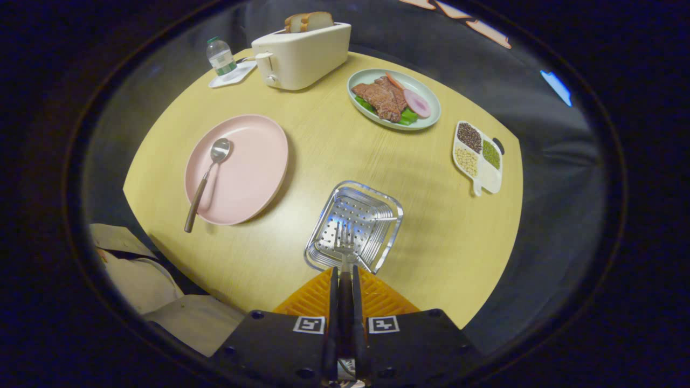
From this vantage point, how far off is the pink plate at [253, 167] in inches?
10.5
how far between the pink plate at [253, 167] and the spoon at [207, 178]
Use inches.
3.8
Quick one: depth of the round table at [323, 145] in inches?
11.5
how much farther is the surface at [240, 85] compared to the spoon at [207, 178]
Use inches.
2.2
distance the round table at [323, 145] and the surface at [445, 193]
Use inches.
9.6
